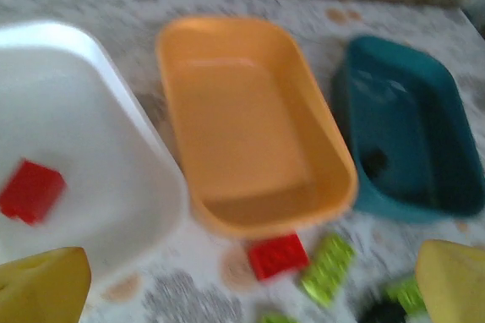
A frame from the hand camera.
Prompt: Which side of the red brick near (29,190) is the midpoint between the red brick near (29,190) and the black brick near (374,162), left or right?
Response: right

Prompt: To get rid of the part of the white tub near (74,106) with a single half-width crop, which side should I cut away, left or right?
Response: left

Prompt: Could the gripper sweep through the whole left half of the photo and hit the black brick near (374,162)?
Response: no

